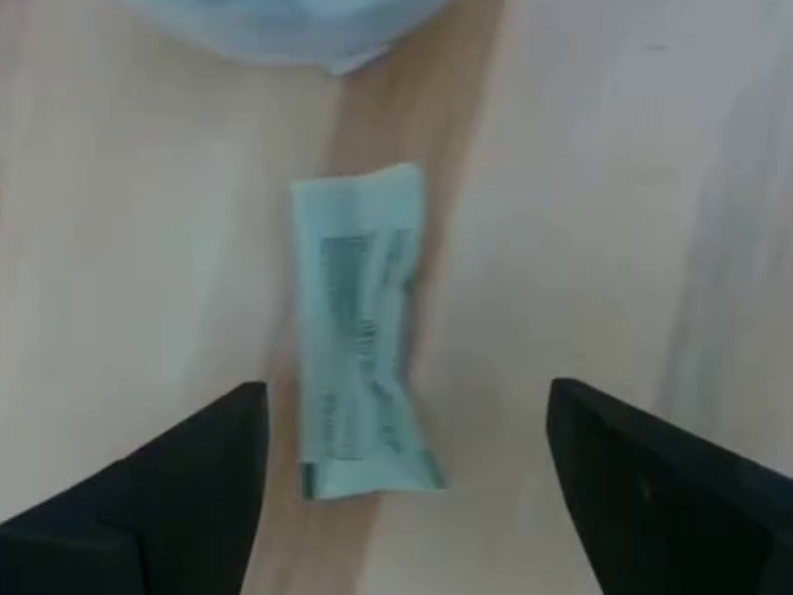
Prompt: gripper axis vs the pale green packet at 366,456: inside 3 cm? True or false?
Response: True.

